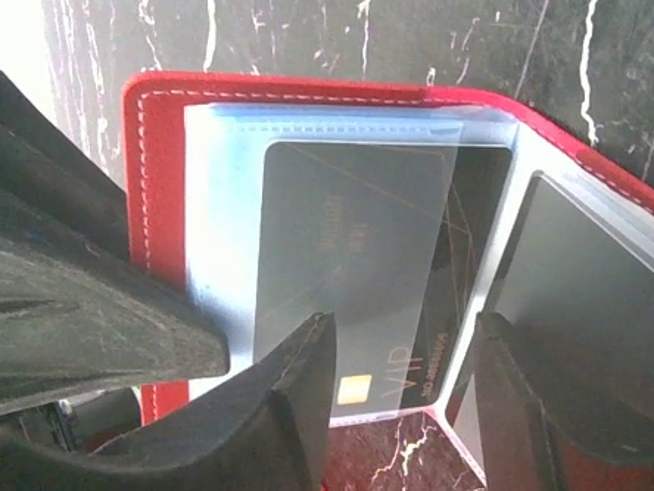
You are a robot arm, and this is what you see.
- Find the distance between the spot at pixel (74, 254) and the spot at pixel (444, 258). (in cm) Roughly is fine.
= 8
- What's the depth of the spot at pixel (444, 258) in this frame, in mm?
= 149
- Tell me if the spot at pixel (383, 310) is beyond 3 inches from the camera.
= yes
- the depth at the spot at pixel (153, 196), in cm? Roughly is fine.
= 13
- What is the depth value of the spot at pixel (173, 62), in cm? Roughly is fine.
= 32
